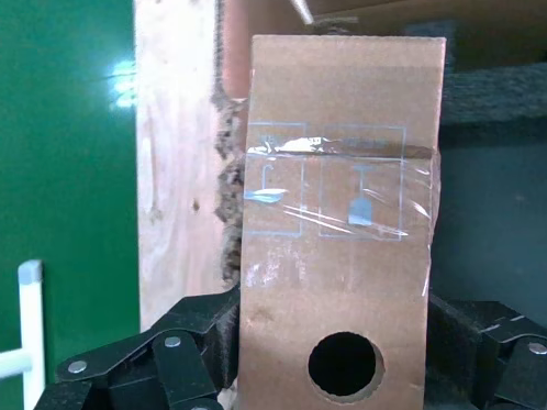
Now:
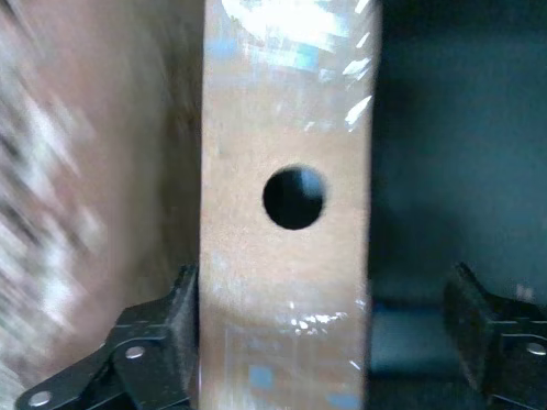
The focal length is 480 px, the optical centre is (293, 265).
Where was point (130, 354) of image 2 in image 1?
on the gripper
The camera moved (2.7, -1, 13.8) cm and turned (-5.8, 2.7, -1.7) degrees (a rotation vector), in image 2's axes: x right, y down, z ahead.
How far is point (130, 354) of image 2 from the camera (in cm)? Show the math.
Match in image 1: it moves with the camera, so can't triangulate
Depth by eye: about 11.3 cm
